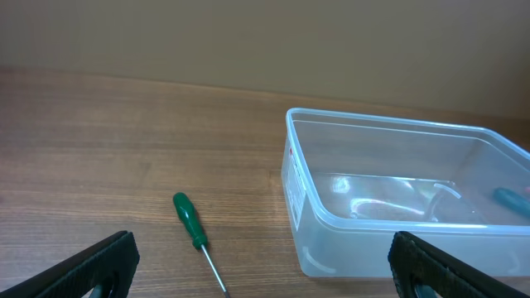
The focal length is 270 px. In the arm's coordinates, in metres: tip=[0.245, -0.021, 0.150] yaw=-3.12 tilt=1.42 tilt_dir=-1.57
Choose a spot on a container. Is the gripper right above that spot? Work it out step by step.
Container: pixel (385, 175)
Spot straight below the gripper: below the image
Error right in the image ≈ 0.204 m
Error up in the image ≈ 0.251 m
Image right, in the arm's axes = (cos(yaw), sin(yaw)) = (cos(-3.12), sin(-3.12)) = (-1.000, -0.022)
Image up, in the arm's axes = (-sin(yaw), cos(yaw)) = (0.022, -1.000)
Move = error right × image right + error up × image up = 0.204 × (-1.000, -0.022) + 0.251 × (0.022, -1.000) = (-0.198, -0.255) m
Target = tip + move = (0.245, -0.021) + (-0.198, -0.255) = (0.047, -0.276) m
Length of the move = √((-0.198)² + (-0.255)²) = 0.323 m
Lined up (within 0.02 m)? 0.323 ≥ 0.02, so no
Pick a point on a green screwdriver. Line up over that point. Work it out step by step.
Green screwdriver: pixel (186, 211)
Spot straight below the gripper: below the image
Error right in the image ≈ -0.062 m
Error up in the image ≈ 0.138 m
Image right, in the arm's axes = (cos(yaw), sin(yaw)) = (cos(-3.12), sin(-3.12)) = (-1.000, -0.022)
Image up, in the arm's axes = (-sin(yaw), cos(yaw)) = (0.022, -1.000)
Move = error right × image right + error up × image up = -0.062 × (-1.000, -0.022) + 0.138 × (0.022, -1.000) = (0.065, -0.137) m
Target = tip + move = (0.245, -0.021) + (0.065, -0.137) = (0.310, -0.158) m
Length of the move = √(0.065² + (-0.137)²) = 0.152 m
Already lined up (within 0.02 m)? 0.152 ≥ 0.02, so no
